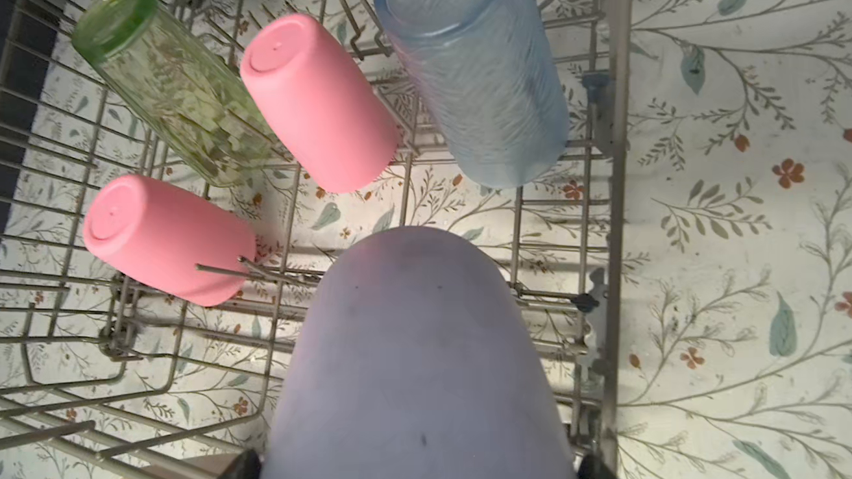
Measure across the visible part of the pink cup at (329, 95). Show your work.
Real span ≈ 6.8 cm
Edges: (277, 135), (361, 73)
Span in pixels = √((361 − 277)² + (135 − 73)²) = 104 px
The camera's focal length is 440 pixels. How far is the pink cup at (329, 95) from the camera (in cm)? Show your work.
Distance = focal length × real span ÷ span in pixels = 440 × 6.8 ÷ 104 = 28.8 cm
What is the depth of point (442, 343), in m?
0.09
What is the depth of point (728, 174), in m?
0.29
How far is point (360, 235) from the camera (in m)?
0.39
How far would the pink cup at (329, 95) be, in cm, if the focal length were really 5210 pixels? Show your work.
Distance = focal length × real span ÷ span in pixels = 5210 × 6.8 ÷ 104 = 340.7 cm
